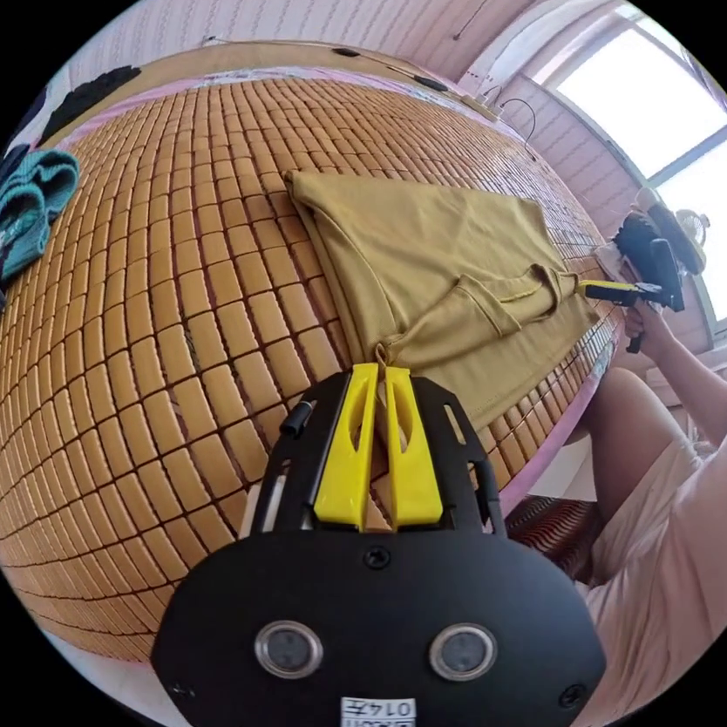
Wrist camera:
What's the depth to the spot at (334, 173)? Round it. Answer: approx. 34 cm
What's the depth to the spot at (229, 414)? Round it. Answer: approx. 21 cm
What's the depth to the spot at (550, 443)? Round it. Answer: approx. 32 cm
What's the depth to the spot at (288, 172)? Round it. Answer: approx. 29 cm
What's the depth to the spot at (370, 157)? Round it. Answer: approx. 38 cm
What's the depth to the spot at (387, 187)? Round it. Answer: approx. 36 cm
